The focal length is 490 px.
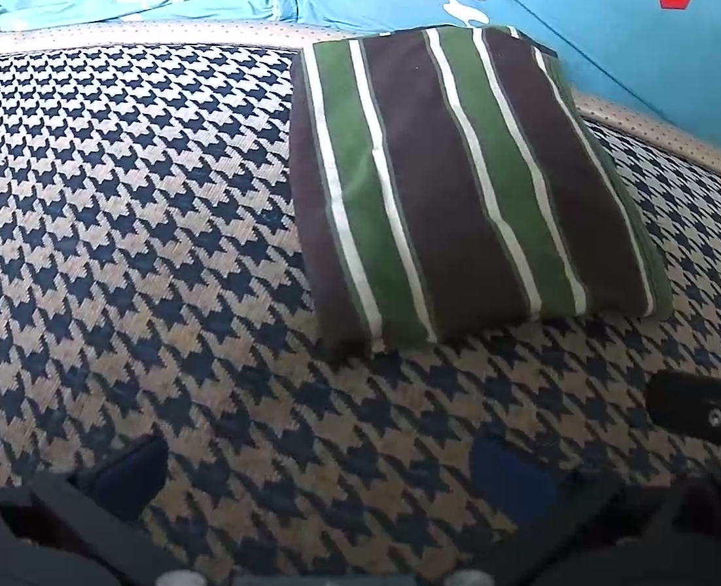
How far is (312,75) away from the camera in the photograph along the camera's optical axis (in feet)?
1.093

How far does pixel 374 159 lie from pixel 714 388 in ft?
0.698

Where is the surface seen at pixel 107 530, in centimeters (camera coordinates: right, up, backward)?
(-4.0, -3.8, -6.4)

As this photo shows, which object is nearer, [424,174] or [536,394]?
[536,394]

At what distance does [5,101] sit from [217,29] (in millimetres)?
198

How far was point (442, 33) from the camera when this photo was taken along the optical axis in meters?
0.388

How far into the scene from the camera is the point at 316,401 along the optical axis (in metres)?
0.185

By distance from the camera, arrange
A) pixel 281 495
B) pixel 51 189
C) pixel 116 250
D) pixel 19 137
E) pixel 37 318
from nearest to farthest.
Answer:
pixel 281 495
pixel 37 318
pixel 116 250
pixel 51 189
pixel 19 137

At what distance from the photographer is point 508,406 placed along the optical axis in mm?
195

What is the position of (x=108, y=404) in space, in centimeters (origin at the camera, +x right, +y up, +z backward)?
(-9.9, -4.3, -17.1)

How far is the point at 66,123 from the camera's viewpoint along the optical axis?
28.7 cm

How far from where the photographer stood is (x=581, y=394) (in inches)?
7.97

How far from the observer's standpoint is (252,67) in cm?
33.6

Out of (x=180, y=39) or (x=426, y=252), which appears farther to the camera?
(x=180, y=39)

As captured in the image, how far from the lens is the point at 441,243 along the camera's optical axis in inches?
9.51

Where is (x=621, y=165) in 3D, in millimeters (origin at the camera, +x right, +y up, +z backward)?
(193, 96, -315)

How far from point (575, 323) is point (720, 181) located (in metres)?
0.274

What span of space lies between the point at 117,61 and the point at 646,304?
422 mm

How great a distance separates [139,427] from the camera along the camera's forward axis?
16.7 cm

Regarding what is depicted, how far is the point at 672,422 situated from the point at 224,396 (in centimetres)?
17.4

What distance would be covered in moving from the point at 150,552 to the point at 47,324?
6.81 inches

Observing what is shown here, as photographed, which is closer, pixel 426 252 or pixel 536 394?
pixel 536 394

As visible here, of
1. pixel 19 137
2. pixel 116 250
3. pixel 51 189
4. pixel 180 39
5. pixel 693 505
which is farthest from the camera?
pixel 180 39
